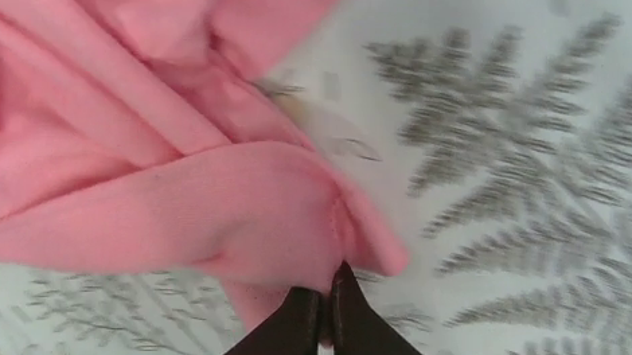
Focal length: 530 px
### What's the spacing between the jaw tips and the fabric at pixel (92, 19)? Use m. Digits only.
0.088

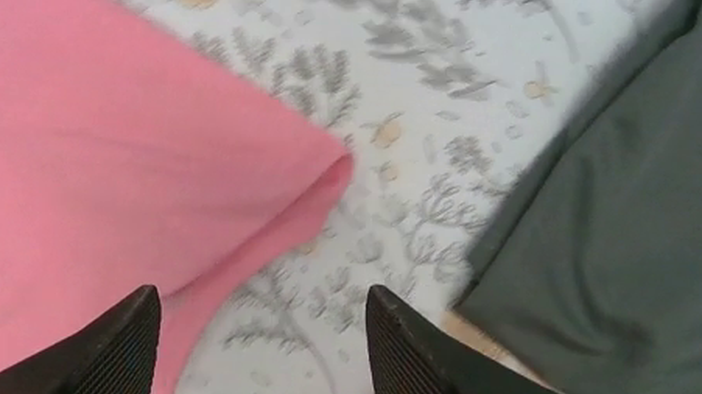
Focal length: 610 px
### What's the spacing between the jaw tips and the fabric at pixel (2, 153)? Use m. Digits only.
0.206

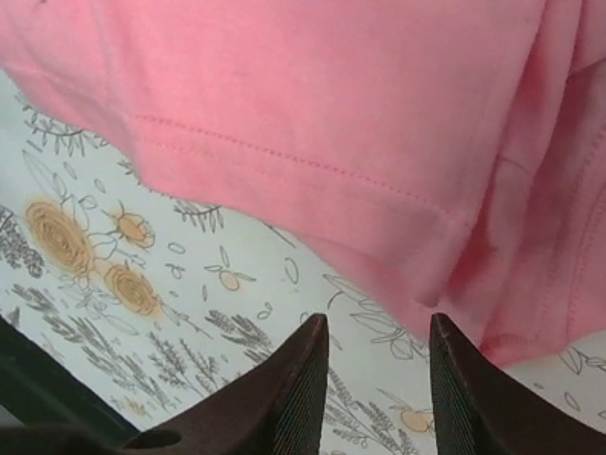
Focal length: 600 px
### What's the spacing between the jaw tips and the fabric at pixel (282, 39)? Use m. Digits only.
0.075

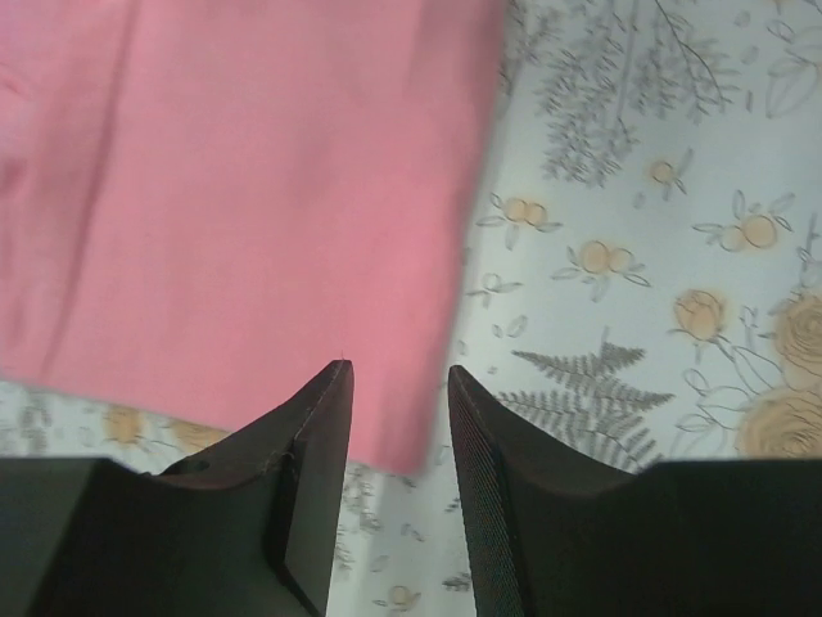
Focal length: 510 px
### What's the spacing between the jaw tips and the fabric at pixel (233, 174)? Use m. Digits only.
0.127

